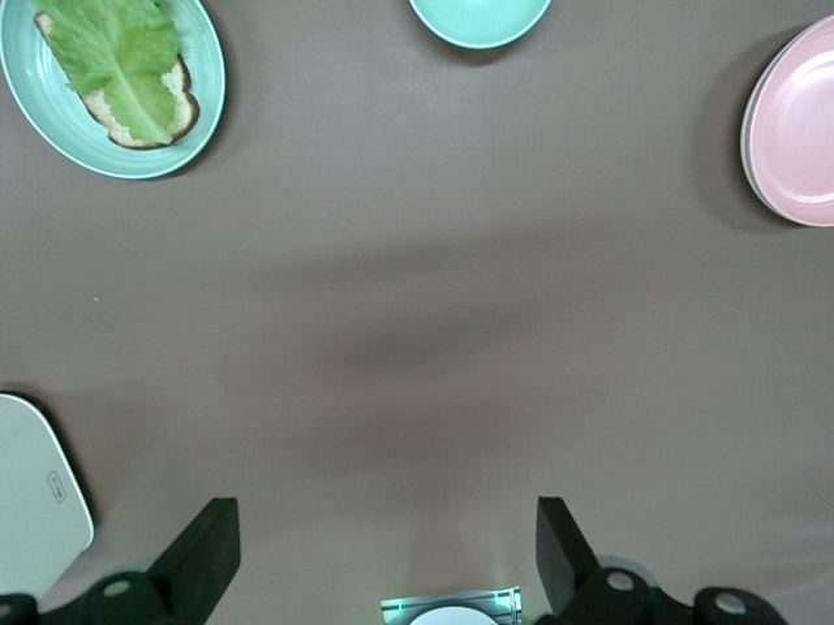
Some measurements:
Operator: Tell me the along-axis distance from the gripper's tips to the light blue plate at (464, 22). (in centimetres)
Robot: About 32.3 cm, forward only.
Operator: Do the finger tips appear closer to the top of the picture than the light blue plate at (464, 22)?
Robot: No.
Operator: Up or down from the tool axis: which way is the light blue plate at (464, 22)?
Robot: Move up.
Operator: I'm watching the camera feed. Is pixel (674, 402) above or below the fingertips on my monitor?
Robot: Pixel (674, 402) appears above the fingertips in the picture.
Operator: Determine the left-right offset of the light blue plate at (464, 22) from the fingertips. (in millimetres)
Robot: 50 mm right, more or less.
